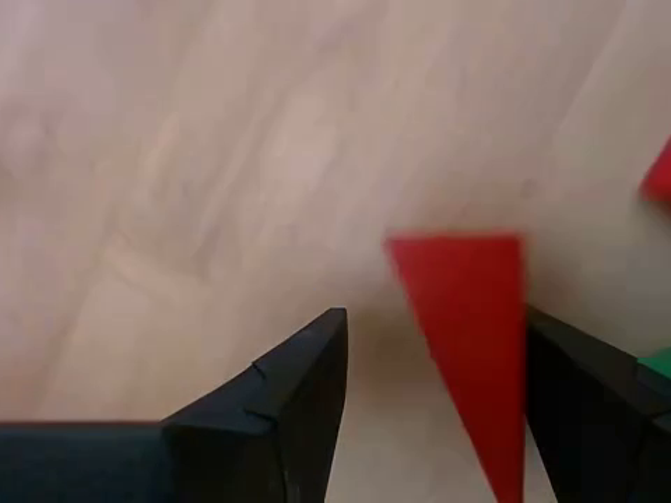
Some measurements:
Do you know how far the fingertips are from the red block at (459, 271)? 0.027 meters
